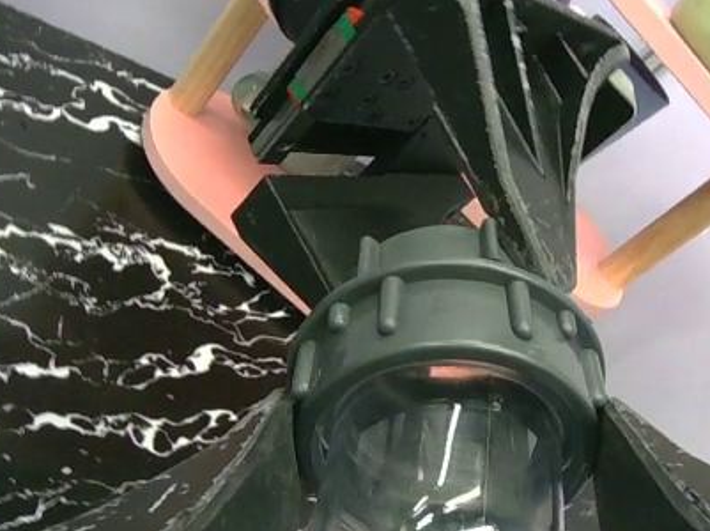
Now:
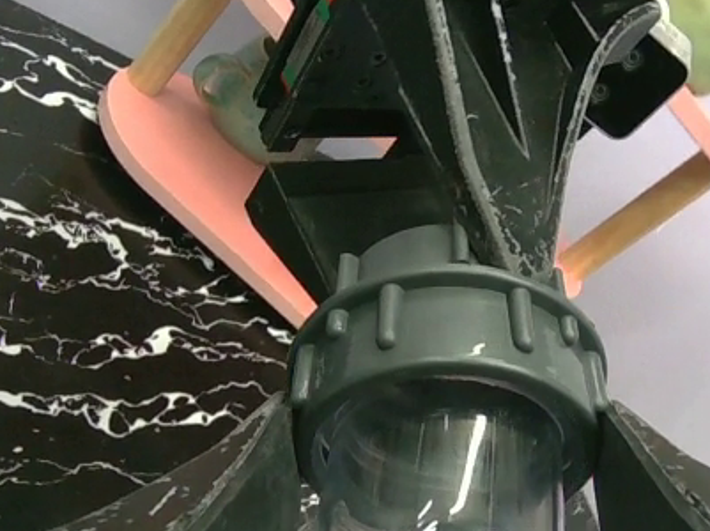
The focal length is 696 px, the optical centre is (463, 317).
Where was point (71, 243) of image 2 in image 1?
[117, 265]
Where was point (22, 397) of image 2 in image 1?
[70, 419]
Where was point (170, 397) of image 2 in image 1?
[212, 414]
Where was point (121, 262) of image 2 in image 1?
[164, 282]
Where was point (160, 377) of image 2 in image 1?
[202, 395]
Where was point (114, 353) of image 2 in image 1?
[157, 372]
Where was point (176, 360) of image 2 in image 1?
[218, 377]
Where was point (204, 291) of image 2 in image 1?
[245, 307]
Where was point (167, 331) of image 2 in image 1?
[209, 349]
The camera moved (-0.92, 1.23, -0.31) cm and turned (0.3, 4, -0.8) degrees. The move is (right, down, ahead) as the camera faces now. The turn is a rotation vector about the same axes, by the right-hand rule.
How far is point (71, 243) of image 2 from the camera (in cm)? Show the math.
In image 1: (117, 265)
Lens distortion: small
With the camera's turn undone = (117, 265) rotated by (-0.3, -4, 0.8) degrees = (55, 261)
Shift in y = 261 − 243 = 18 px
Pixels from centre = 261 − 317 = -56 px
Depth = (focal length × move down − pixels from centre × move ahead) / shift = (696 × 1.23 − (-56) × (-0.31)) / 18 = (856.08 − 17.36) / 18 = 838.72 / 18 = 46.6 cm
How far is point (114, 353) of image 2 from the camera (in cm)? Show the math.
In image 1: (157, 372)
Lens distortion: small
With the camera's turn undone = (157, 372) rotated by (-0.3, -4, 0.8) degrees = (96, 373)
Shift in y = 373 − 353 = 20 px
Pixels from centre = 373 − 317 = 56 px
Depth = (focal length × move down − pixels from centre × move ahead) / shift = (696 × 1.23 − 56 × (-0.31)) / 20 = (856.08 − (-17.36)) / 20 = 873.44 / 20 = 43.7 cm
